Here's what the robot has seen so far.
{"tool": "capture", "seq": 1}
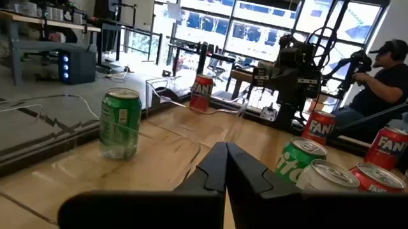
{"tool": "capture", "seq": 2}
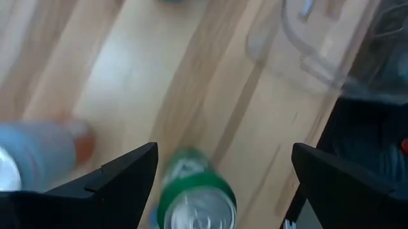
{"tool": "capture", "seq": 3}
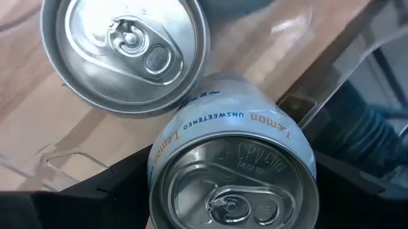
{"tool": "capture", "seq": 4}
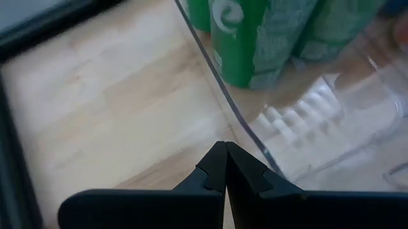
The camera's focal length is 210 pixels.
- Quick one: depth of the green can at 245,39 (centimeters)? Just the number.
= 13
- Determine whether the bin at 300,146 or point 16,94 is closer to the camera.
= bin at 300,146
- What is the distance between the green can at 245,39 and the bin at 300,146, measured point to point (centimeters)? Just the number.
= 11
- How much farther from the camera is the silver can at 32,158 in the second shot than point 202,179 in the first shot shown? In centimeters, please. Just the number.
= 7
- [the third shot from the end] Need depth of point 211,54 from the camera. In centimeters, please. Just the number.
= 27
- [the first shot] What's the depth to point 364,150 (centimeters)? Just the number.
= 58
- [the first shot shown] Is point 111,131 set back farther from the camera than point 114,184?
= Yes.
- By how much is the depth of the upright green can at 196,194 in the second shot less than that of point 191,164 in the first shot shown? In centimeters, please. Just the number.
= 21
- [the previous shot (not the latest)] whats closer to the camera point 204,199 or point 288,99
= point 204,199
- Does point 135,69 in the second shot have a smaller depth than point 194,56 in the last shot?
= No.
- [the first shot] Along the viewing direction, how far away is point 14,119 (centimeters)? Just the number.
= 168
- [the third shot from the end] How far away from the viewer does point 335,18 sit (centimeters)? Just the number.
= 29
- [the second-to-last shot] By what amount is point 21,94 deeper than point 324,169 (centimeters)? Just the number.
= 10
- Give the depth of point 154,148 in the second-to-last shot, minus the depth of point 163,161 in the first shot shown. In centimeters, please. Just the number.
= -27
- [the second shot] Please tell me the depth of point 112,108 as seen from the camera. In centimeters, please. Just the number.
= 25
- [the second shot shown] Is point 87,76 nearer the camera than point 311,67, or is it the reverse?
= point 87,76
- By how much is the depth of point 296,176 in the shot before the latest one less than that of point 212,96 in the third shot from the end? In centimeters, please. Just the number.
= 20
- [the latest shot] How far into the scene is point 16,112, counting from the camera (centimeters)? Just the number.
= 21
